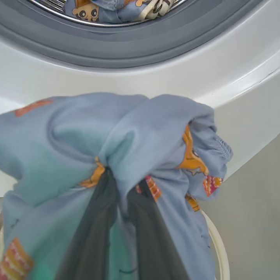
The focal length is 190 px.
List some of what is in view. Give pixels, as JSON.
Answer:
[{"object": "light-blue garment", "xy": [97, 132]}]

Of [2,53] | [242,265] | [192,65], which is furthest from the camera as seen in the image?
[242,265]

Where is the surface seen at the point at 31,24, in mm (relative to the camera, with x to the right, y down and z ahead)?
(-93, -101, 153)

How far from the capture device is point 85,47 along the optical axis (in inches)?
6.67

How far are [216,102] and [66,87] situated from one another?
0.171 meters

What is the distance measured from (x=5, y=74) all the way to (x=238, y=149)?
0.345m

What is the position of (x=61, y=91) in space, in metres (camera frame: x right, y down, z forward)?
(-0.081, -0.050, 0.190)

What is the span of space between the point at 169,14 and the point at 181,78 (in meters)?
0.069

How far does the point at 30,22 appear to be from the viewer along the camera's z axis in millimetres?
153

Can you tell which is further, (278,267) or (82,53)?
(278,267)

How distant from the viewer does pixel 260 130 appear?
0.972 feet

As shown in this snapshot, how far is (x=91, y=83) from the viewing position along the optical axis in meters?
0.191

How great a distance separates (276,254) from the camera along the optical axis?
39.5 cm

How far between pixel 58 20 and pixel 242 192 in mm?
506

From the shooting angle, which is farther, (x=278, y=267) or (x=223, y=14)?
(x=278, y=267)

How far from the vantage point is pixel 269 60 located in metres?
0.202

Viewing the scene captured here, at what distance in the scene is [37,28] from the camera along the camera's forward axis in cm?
15.4

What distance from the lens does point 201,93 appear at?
0.228 meters
